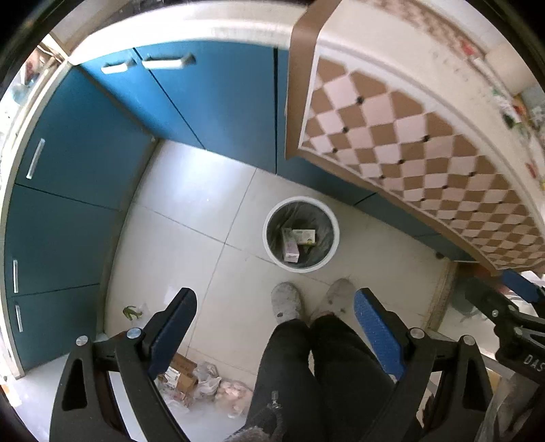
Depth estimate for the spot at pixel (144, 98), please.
About 18.5 in

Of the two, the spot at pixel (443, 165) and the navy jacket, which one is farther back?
The camera can't see the navy jacket from here.

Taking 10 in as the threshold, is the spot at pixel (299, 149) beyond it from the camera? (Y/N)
Y

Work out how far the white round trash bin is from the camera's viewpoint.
About 26.4 in

